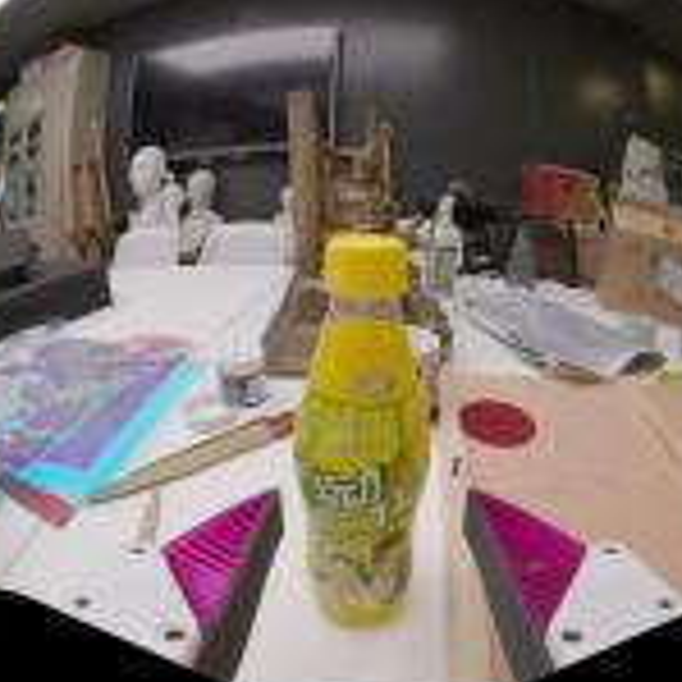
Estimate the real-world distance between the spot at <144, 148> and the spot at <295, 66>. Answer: 1.10 meters.
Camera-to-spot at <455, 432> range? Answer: 0.37 meters.
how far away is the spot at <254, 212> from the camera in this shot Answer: 2.53 meters.
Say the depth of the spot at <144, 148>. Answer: 2.15 meters.
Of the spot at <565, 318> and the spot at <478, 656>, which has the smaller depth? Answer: The spot at <478, 656>.
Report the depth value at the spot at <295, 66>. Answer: 2.09 meters.
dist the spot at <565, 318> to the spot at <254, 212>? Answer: 2.23 meters.
